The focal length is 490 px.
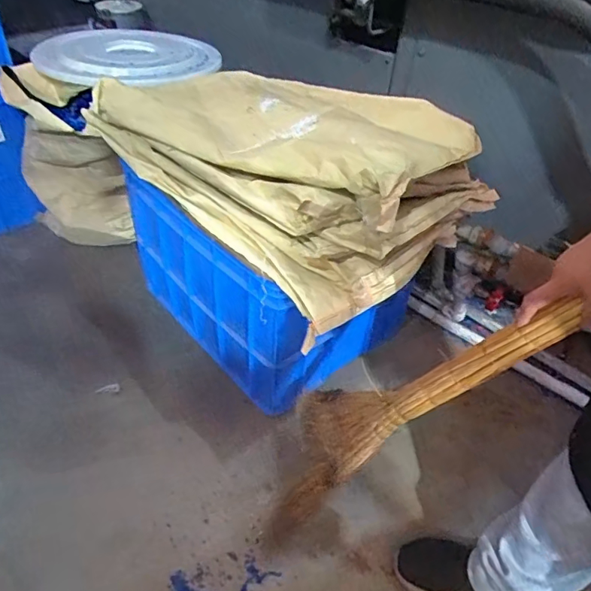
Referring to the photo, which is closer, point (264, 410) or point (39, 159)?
point (264, 410)

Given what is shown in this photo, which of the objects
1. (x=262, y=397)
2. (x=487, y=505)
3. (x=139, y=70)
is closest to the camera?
(x=487, y=505)

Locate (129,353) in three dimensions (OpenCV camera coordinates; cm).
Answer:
(-41.9, 14.5, 122.7)

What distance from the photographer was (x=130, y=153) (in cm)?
101.1

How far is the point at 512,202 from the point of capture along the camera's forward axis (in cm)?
109.1

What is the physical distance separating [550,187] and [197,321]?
0.870 meters

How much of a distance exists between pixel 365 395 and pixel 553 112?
2.458 feet

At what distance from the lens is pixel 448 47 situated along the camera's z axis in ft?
3.609

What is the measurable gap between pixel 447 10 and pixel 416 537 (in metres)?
1.085

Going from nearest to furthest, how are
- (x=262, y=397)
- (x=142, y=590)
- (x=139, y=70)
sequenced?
(x=142, y=590)
(x=262, y=397)
(x=139, y=70)

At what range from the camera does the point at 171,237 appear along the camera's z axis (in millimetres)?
1064

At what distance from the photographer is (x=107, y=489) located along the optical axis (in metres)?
0.963

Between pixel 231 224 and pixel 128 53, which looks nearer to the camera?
pixel 231 224

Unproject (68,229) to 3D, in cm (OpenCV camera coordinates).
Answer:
(-65.8, -19.1, 140.9)

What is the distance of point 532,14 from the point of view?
1018mm

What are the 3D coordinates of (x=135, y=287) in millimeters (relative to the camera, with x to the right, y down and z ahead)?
(-488, -24, 1482)

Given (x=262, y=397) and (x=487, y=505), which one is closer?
(x=487, y=505)

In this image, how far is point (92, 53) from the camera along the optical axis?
4.407 feet

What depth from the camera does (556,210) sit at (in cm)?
110.5

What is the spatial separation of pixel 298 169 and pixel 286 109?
32.0cm

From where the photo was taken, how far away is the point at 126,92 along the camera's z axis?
103.2cm

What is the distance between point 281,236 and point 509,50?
2.261 feet

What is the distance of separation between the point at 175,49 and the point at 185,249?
717 millimetres
